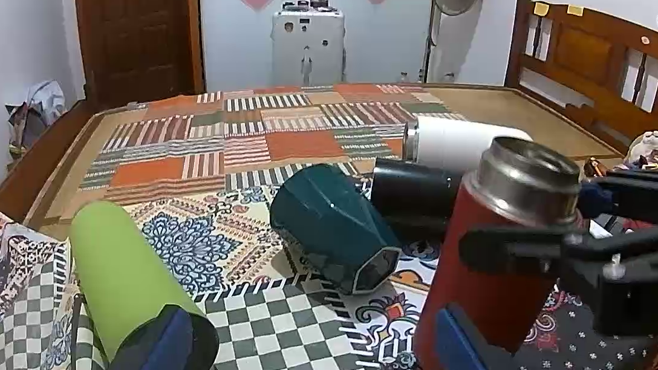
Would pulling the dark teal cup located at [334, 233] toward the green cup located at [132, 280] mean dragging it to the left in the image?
yes
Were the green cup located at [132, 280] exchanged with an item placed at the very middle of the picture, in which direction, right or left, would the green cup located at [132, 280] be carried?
right
